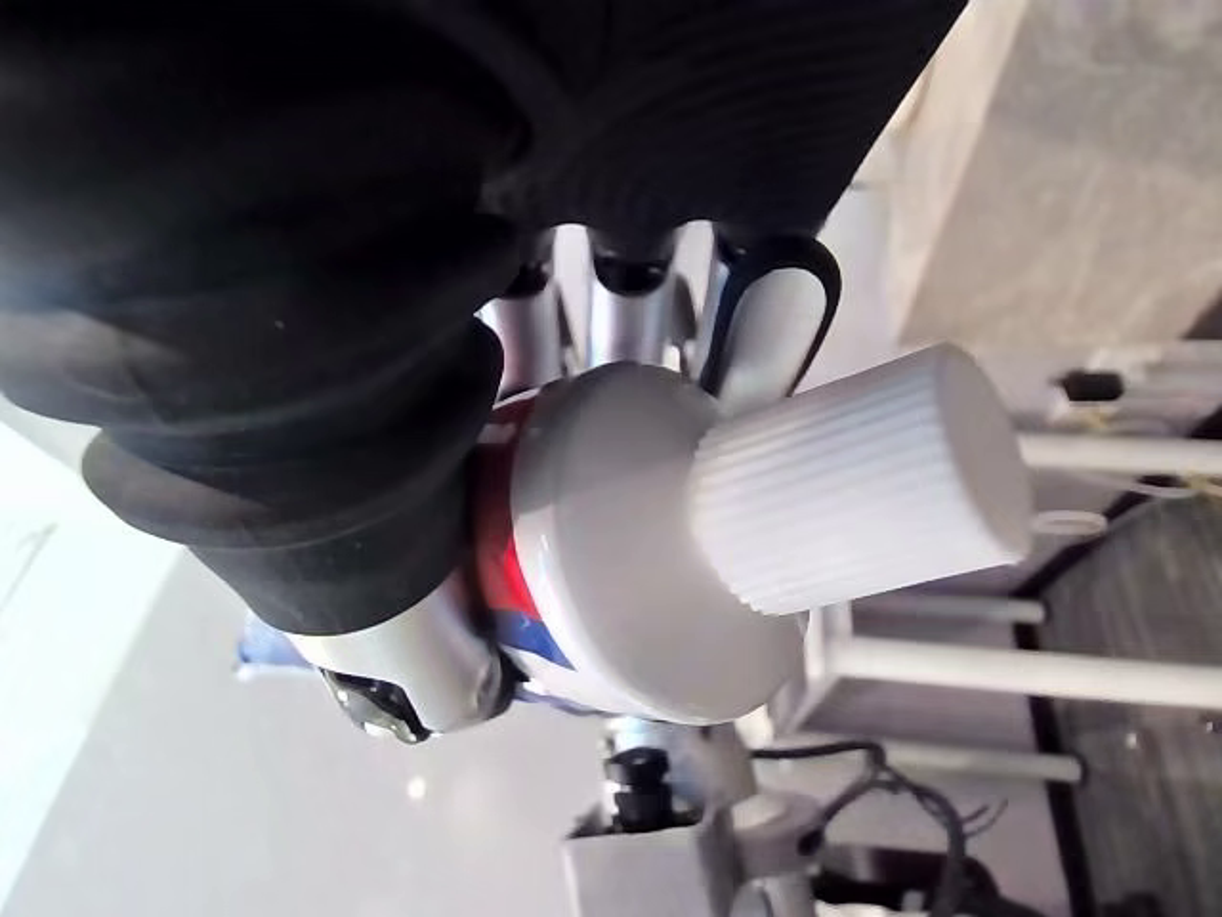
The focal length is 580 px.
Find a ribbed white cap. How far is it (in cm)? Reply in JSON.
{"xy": [858, 505], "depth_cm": 6.9}
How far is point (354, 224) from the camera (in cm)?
4.5
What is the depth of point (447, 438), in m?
0.065
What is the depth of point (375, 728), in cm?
10.9
